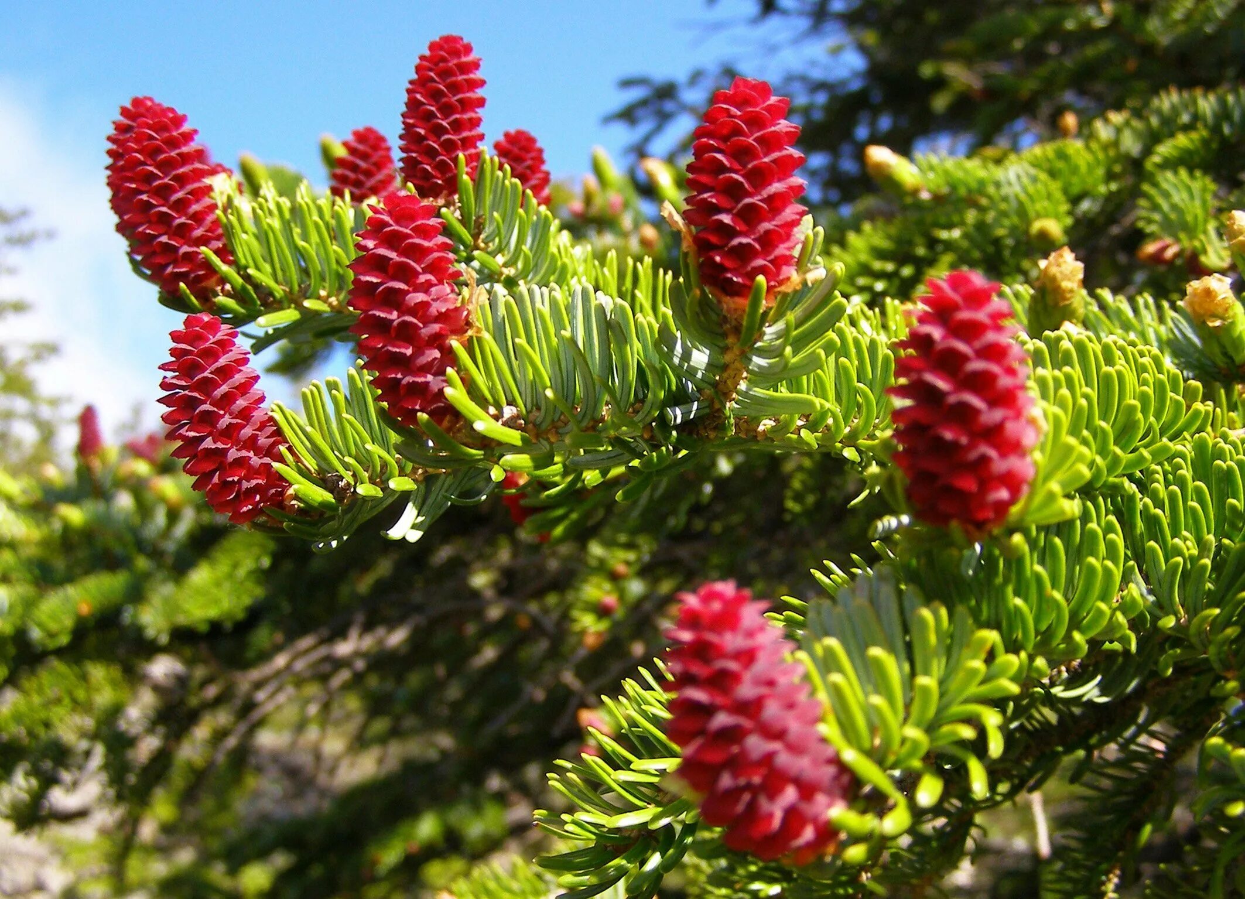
The actual length of the young red seed cone located at (751, 730) is close to 1.3 inches.
Side to side, the width of the young red seed cone located at (751, 730) is about 0.7 inches.
Lengthwise, the small resin bud located at (1057, 293) comes in at around 0.6 inches.
